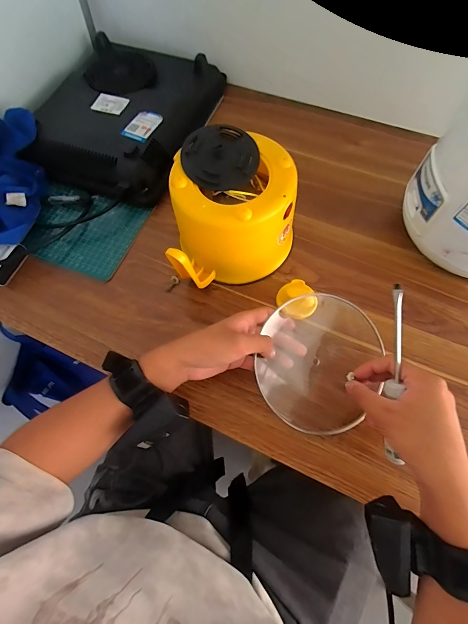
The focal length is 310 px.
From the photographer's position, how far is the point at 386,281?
43.8cm

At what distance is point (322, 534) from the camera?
17.39 inches

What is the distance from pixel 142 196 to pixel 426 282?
44.5cm

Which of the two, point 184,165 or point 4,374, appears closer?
point 184,165

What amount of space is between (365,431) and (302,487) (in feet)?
0.61

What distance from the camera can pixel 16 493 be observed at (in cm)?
27.7

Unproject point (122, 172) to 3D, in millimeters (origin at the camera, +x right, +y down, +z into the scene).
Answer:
(-173, -216, 481)

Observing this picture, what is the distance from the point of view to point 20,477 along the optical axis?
302 mm

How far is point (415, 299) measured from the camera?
1.379 ft

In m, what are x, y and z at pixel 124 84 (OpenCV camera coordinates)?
(-0.198, -0.412, 0.562)

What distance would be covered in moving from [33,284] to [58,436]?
0.824 feet

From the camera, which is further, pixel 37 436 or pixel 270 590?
pixel 270 590

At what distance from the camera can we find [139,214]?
1.643ft

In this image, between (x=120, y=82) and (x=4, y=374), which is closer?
(x=120, y=82)

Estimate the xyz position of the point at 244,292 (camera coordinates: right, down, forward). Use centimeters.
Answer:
(1.5, -2.8, 44.4)

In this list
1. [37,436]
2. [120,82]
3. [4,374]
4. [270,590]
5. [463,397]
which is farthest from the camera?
[4,374]

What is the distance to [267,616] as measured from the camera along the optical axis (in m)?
0.34

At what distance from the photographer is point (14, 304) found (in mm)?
453

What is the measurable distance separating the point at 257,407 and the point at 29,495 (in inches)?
9.46

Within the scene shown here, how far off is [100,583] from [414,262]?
0.51 m

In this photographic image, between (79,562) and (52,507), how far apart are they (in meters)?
0.05

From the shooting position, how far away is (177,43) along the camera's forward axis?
2.379ft

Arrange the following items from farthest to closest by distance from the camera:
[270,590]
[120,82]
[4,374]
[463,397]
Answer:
[4,374] → [120,82] → [270,590] → [463,397]
